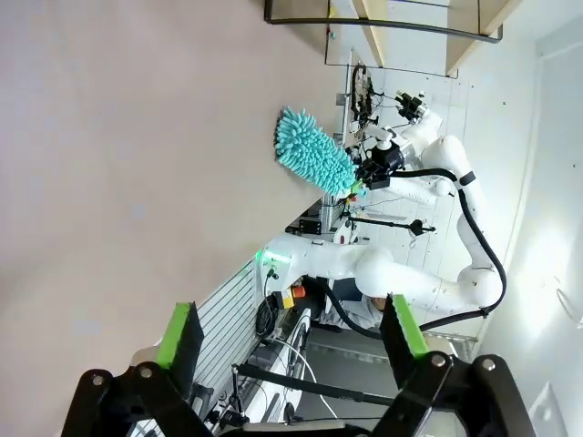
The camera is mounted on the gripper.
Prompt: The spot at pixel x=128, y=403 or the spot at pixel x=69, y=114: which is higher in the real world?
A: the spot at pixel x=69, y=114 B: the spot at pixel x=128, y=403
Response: B

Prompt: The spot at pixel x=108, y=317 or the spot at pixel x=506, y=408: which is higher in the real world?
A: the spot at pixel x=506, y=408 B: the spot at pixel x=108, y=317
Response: A

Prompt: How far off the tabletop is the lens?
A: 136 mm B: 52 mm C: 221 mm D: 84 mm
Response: C

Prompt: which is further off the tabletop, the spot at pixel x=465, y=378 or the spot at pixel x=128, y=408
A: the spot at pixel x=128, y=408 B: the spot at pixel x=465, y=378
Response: B

